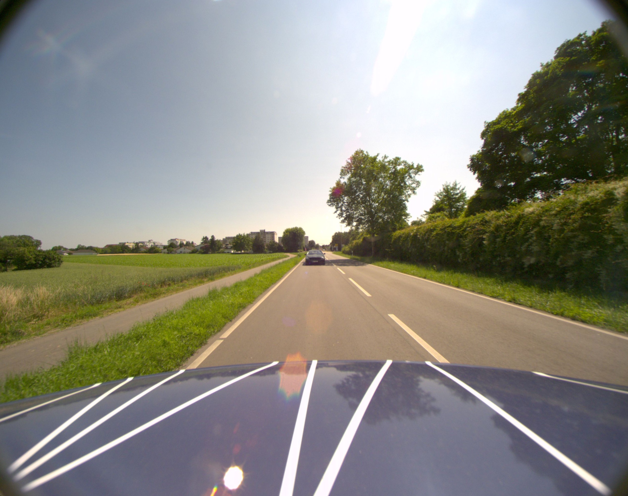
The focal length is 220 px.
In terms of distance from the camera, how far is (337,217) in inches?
1185

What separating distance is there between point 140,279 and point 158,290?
2434 millimetres

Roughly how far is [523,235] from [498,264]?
1787 mm

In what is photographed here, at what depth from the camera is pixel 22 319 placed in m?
7.55

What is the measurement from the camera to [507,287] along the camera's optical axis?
25.4 feet

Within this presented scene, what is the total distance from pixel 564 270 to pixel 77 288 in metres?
21.2

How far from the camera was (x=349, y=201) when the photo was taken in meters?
31.1

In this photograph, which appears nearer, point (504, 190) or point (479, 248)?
point (479, 248)

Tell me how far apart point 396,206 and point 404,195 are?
5279mm

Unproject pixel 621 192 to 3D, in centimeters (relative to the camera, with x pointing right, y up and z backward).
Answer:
(755, 142, -543)

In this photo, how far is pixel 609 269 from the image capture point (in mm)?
5613

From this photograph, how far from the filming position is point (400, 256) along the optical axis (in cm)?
1984

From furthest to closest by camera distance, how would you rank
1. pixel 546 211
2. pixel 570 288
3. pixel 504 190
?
pixel 504 190 > pixel 546 211 > pixel 570 288

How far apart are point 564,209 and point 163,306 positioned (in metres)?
14.5

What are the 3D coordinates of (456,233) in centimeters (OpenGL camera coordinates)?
(752, 91, -1177)

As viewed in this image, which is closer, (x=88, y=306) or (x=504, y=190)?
(x=88, y=306)

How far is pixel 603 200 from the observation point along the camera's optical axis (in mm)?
5822

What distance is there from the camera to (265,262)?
115 feet

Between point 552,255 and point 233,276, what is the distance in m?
19.5

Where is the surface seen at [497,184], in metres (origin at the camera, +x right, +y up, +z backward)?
(12.59, 4.56, -15.22)

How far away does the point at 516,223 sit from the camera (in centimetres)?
818

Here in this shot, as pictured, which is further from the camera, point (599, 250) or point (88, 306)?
point (88, 306)

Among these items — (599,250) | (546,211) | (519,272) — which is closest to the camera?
(599,250)
